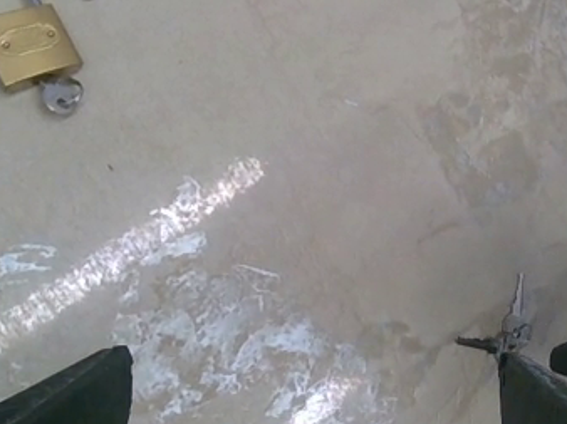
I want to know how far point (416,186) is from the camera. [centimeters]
38.3 centimeters

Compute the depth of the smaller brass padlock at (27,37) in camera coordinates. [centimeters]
31.0 centimeters

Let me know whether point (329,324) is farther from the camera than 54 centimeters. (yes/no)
no

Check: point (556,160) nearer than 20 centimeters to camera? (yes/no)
no

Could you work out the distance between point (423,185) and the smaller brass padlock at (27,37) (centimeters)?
22.0 centimeters

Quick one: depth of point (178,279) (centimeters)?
31.8 centimeters

